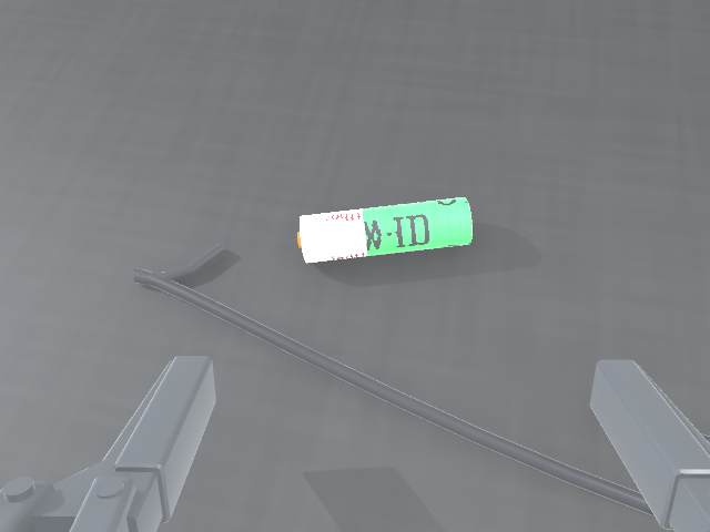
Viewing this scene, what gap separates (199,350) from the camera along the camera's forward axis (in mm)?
179

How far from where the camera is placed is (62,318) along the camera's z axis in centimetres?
18.7

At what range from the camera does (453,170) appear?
0.206 metres

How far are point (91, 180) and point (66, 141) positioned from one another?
2.3 centimetres

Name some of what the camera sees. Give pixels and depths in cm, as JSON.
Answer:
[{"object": "battery", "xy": [385, 229], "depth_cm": 18.0}]

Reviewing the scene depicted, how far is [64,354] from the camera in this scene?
181mm

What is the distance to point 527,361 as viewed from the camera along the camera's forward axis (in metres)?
0.170

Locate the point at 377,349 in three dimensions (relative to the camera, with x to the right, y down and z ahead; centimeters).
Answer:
(0.6, 2.4, 17.5)

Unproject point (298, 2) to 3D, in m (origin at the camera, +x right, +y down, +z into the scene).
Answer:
(-0.023, -0.108, 0.256)

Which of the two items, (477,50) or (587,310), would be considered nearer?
(587,310)

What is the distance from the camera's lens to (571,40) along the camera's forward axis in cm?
23.4

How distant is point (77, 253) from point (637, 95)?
7.73 inches

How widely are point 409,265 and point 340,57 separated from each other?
0.316ft

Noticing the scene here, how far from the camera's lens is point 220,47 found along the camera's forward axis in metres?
0.245

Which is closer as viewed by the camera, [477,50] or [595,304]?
[595,304]

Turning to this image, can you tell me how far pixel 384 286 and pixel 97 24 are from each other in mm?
173

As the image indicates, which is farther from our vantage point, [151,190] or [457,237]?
[151,190]

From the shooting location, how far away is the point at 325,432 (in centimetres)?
16.4
